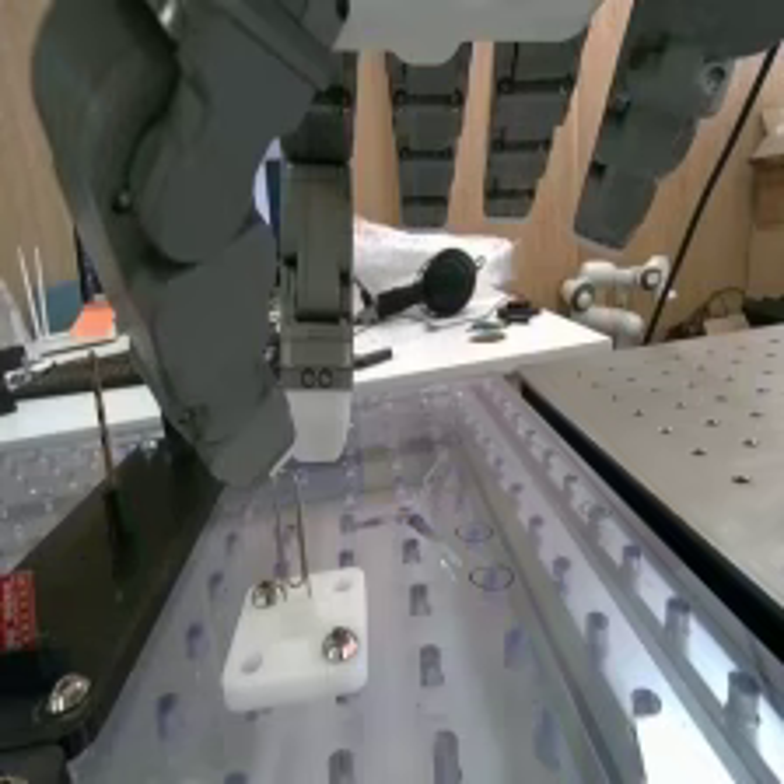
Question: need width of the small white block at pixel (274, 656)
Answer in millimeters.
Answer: 27 millimeters.

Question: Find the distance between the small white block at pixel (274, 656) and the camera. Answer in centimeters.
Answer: 13.5 centimeters.

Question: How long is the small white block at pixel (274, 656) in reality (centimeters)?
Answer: 3.9 centimeters.

